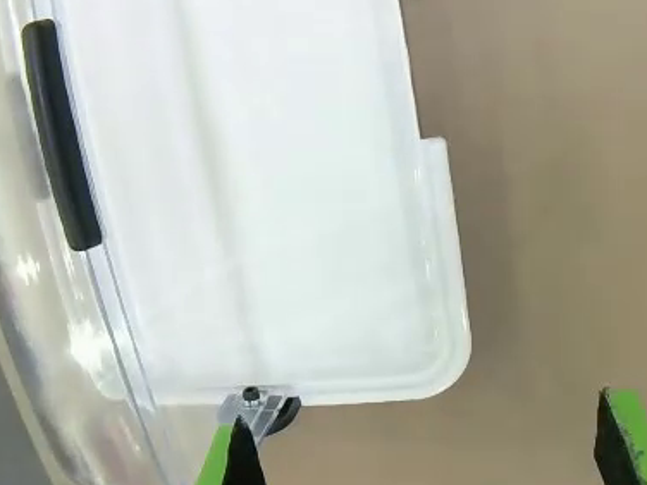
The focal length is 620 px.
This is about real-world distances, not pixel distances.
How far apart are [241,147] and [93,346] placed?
18.9cm

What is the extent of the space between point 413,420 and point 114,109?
0.324m

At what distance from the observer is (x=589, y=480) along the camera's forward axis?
45.8 centimetres

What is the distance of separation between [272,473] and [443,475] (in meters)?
0.144

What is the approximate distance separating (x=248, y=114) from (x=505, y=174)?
17.4 centimetres

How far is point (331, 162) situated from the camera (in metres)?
0.407

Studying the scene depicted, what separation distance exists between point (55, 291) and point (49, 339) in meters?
0.031

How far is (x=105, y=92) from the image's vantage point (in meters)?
0.425

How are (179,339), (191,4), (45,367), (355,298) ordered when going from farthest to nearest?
1. (179,339)
2. (355,298)
3. (191,4)
4. (45,367)

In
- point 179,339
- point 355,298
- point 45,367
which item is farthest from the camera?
point 179,339

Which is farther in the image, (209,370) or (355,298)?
(209,370)

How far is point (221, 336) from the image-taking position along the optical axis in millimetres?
466

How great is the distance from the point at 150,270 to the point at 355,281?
157 millimetres

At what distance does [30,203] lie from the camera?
0.816 feet

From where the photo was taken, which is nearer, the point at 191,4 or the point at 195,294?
the point at 191,4

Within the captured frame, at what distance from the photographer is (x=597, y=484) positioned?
0.457m

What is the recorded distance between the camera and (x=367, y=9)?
0.371 metres

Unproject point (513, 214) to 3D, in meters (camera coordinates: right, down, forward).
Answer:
(0.126, -0.019, 0.402)

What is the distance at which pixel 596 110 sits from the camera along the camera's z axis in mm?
369

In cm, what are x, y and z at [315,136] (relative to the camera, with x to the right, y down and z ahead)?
(-0.5, -6.9, 40.4)

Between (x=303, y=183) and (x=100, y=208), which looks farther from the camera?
(x=100, y=208)

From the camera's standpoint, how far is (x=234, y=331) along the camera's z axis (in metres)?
0.462

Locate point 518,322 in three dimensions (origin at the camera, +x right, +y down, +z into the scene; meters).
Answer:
(0.138, 0.057, 0.425)
